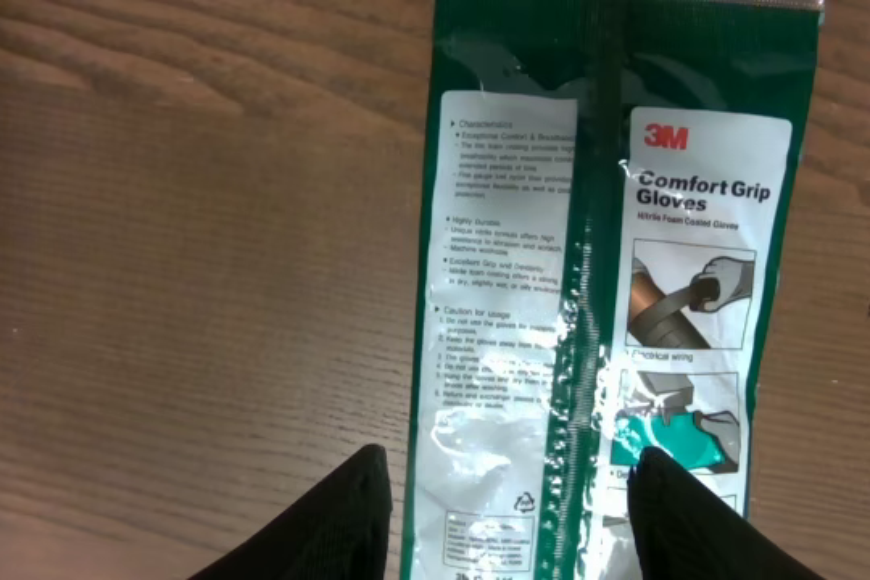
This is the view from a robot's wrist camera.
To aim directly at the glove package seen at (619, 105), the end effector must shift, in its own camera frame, up.
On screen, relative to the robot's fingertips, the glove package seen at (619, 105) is higher.
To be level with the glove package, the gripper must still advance 4.9 inches.
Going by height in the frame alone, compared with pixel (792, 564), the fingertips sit higher.
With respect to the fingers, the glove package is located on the right.
